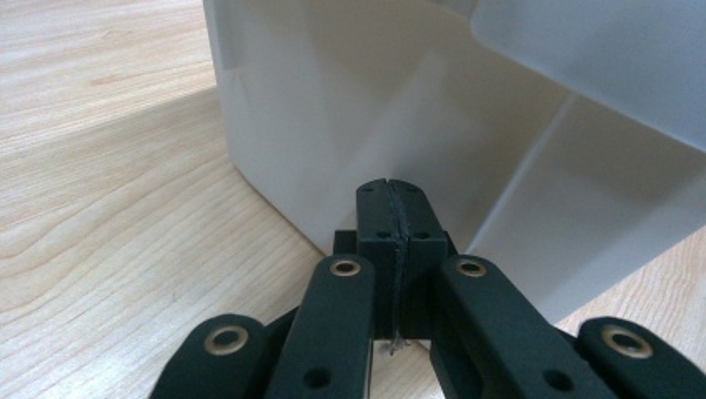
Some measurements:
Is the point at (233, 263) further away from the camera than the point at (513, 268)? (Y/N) Y
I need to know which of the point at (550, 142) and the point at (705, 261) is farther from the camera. The point at (705, 261)
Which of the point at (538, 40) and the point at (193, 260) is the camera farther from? The point at (193, 260)
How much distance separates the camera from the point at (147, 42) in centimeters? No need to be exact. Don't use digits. Twenty-seven centimetres
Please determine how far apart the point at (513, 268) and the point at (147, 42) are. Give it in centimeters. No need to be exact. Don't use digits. Twenty-nine centimetres
